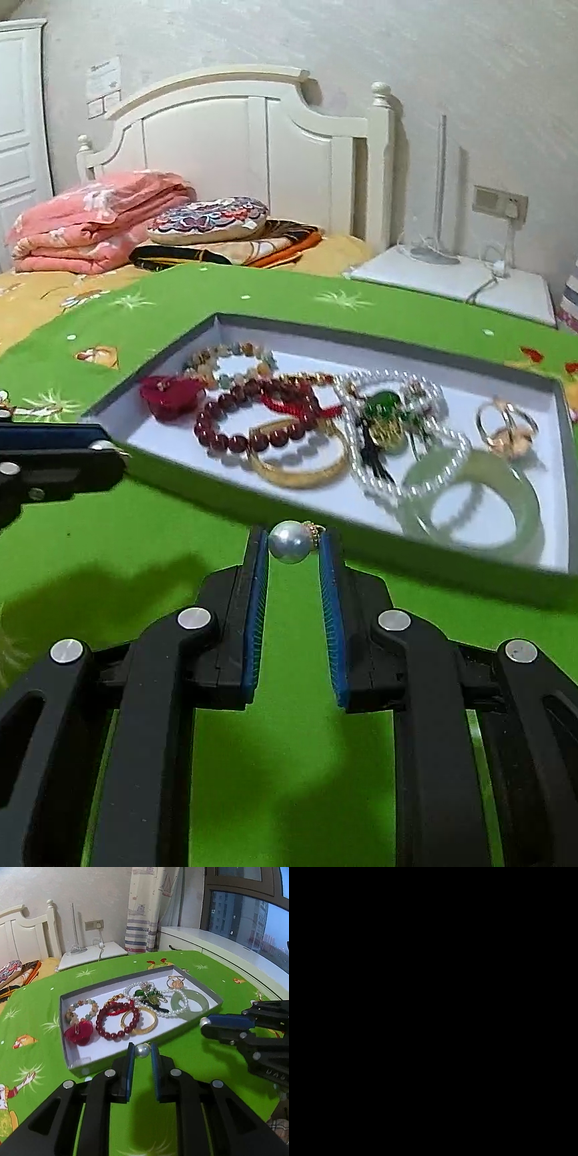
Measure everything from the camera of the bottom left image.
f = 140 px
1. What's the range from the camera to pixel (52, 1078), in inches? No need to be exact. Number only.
6
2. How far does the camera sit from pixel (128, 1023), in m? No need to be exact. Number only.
0.23
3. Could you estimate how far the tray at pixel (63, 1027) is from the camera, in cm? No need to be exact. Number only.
20
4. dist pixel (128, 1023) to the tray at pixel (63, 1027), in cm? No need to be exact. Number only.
11
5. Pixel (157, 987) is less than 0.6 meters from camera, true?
yes
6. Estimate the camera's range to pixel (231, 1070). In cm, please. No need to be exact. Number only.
17
